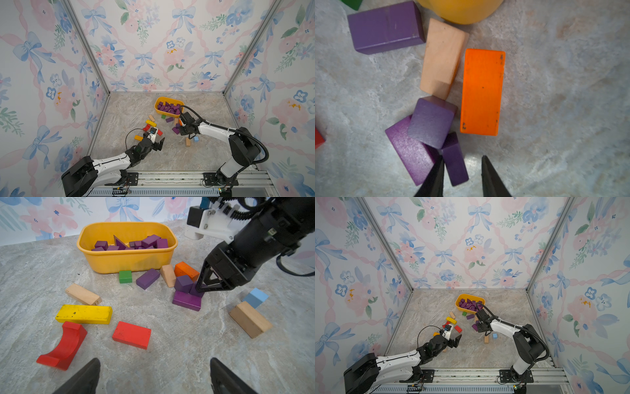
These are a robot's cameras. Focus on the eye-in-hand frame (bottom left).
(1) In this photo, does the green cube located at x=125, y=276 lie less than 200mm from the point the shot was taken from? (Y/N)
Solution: N.
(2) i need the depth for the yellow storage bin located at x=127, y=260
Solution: 280mm.
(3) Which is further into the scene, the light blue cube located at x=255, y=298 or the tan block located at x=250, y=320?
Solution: The light blue cube.
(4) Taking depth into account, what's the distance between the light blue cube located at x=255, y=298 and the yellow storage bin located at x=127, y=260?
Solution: 308mm.
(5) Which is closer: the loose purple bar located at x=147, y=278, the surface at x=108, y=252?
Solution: The surface at x=108, y=252.
